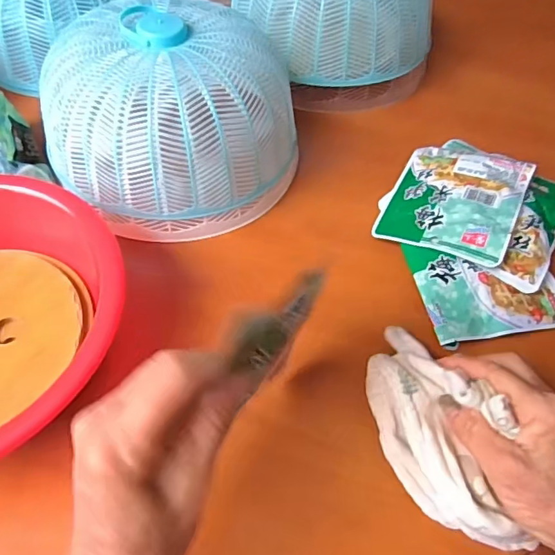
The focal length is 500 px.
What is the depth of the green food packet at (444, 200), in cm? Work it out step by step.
Opposite edges: (387, 193), (514, 227)
True size: about 12.0 cm
Size in pixels = sqrt((514 - 387)^2 + (227 - 193)^2) = 131 px
Distance = focal length * true size / size in pixels = 500 * 12.0 / 131 = 45.8 cm
